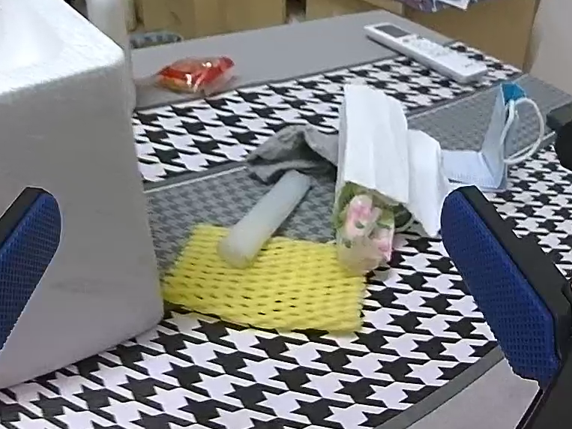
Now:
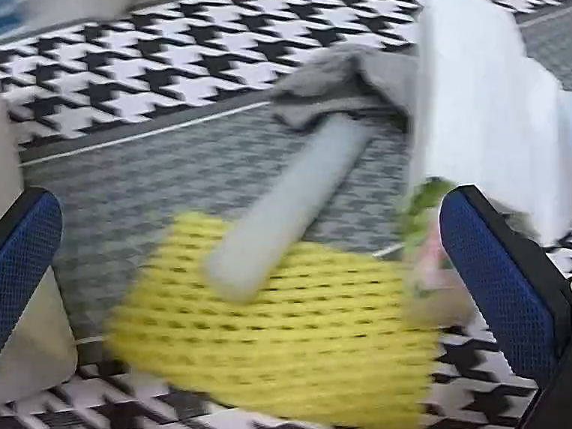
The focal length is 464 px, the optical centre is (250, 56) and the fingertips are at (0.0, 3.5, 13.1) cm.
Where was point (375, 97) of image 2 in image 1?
[315, 159]
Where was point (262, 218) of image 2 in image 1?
[248, 224]
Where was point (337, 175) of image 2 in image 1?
[293, 203]
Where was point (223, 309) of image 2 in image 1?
[230, 272]
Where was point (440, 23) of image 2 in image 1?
[349, 107]
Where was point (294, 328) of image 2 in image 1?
[275, 280]
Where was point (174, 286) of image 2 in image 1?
[198, 262]
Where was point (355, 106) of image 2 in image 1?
[302, 166]
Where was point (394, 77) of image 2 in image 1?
[326, 144]
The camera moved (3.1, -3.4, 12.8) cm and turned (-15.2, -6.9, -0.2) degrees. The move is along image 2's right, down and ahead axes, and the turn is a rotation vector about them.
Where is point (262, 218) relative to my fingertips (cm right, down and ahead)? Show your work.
Same point in image 1: (248, 224)
Lens distortion: small
With the camera's turn undone = (248, 224) rotated by (15.2, 6.9, 0.2) degrees = (303, 95)
Disparity in y = 95 - 218 = -123 px
Pixels from centre = 95 - 56 = 39 px
Depth = (focal length · move down - pixels from centre · move ahead) / disparity = (464 · (-3.4) - 39 · 12.8) / (-123) = (-1577.6 - 499.2) / (-123) = -2076.8 / (-123) = 16.9 cm
Right of the camera ≈ 0.5 cm
Down from the camera ≈ 6.2 cm
Offset = (right, down, depth) - fingertips = (0.5, 6.2, 16.9) - (0.0, 3.5, 13.1) = (0.5, 2.7, 3.8) cm
If I closed now, would that point be between the fingertips? no
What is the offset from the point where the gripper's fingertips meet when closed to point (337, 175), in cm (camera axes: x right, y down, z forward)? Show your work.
Same point in image 1: (293, 203)
Lens distortion: small
With the camera's turn undone = (293, 203) rotated by (15.2, 6.9, 0.2) degrees = (347, 77)
Disparity in y = 77 - 175 = -98 px
Pixels from centre = 77 - 56 = 21 px
Depth = (focal length · move down - pixels from centre · move ahead) / disparity = (464 · (-3.4) - 21 · 12.8) / (-98) = (-1577.6 - 268.8) / (-98) = -1846.4 / (-98) = 18.8 cm
Right of the camera ≈ 3.7 cm
Down from the camera ≈ 5.1 cm
Offset = (right, down, depth) - fingertips = (3.7, 5.1, 18.8) - (0.0, 3.5, 13.1) = (3.7, 1.6, 5.7) cm
If I closed now, would that point be between the fingertips? no
